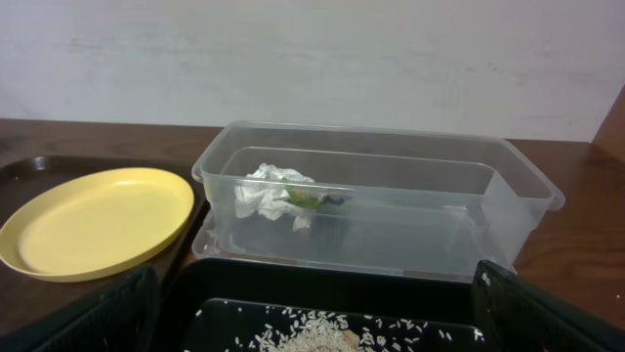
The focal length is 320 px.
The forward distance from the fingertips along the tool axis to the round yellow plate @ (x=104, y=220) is 23.3 centimeters.
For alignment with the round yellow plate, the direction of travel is left.
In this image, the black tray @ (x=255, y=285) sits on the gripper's left.
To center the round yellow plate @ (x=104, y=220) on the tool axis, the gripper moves 23.7 centimeters left and 12.7 centimeters down.
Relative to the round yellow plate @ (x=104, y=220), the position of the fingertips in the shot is lower.
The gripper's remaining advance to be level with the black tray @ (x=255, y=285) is 13.5 centimeters.
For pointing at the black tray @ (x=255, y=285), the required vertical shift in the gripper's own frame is down.
